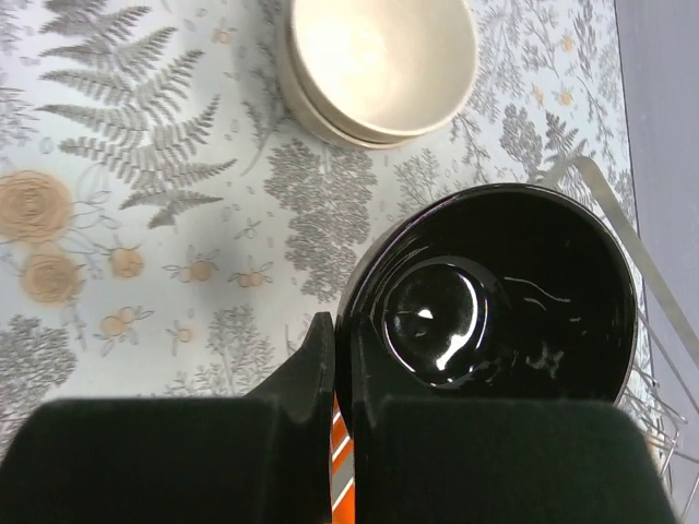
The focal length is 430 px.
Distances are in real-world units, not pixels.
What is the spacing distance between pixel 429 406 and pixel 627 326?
15.4 centimetres

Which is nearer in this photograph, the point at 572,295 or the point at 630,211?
the point at 572,295

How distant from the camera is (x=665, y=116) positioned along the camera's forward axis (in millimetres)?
494

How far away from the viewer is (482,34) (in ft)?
1.28

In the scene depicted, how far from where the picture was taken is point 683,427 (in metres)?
0.55

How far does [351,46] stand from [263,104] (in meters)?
0.07

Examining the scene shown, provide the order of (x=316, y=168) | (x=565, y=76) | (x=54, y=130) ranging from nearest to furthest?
(x=54, y=130) → (x=316, y=168) → (x=565, y=76)

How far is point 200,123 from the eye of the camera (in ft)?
0.91

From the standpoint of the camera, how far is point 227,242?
28.7 centimetres

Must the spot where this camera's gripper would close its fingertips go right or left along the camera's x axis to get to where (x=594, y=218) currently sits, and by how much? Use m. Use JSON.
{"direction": "right", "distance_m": 0.084}

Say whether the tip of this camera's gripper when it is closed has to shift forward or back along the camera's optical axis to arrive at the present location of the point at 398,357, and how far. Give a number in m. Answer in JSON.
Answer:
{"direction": "forward", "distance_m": 0.029}

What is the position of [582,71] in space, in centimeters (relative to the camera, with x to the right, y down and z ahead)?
(25.3, -21.2, 46.1)

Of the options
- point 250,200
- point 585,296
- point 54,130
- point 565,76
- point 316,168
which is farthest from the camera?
point 565,76

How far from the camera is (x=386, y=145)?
0.27m

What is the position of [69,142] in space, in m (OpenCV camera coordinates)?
(-0.161, -0.071, 0.244)

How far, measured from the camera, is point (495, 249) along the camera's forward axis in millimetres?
171

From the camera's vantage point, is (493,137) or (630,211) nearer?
(493,137)

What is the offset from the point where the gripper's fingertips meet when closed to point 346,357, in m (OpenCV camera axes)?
(0.001, 0.002, -0.048)

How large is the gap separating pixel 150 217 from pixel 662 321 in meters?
0.60

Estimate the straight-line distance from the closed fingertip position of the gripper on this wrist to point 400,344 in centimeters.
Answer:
3.9

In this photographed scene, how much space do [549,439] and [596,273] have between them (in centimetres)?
14.5

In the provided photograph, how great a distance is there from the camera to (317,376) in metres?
0.09

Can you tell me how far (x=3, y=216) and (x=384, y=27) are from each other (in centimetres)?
25.9

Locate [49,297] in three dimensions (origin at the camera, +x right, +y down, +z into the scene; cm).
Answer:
(-17.0, 1.7, 24.1)

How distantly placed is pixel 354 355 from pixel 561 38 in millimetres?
483

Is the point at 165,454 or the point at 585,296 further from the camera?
the point at 585,296

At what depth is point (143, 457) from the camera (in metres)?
0.03
